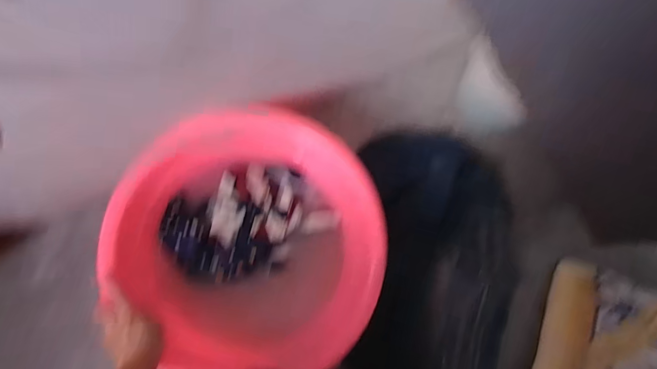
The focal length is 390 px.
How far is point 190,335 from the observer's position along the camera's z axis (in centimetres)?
77.2

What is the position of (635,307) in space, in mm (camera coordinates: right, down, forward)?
(557, 226, 761)

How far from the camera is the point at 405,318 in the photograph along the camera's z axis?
877mm

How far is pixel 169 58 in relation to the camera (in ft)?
2.05

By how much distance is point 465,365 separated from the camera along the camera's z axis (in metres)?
0.84

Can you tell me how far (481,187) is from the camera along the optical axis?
0.88m

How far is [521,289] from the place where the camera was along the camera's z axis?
2.886 ft

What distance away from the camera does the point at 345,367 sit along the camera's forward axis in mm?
852

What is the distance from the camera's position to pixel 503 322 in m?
0.87

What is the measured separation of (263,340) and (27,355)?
19.77 inches

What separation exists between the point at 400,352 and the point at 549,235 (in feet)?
1.33

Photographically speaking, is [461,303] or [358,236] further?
[461,303]

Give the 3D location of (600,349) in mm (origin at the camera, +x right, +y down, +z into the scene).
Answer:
(493, 303, 753)

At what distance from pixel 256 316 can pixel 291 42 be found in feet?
1.89

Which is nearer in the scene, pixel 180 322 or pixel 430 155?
pixel 180 322

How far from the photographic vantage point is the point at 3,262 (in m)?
0.77

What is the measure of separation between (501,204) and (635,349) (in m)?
0.34

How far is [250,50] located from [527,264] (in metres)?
0.73

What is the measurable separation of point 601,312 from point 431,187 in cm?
38.3

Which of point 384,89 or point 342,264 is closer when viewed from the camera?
point 342,264

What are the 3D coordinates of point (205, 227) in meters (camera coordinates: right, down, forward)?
(-0.246, 0.084, 0.761)
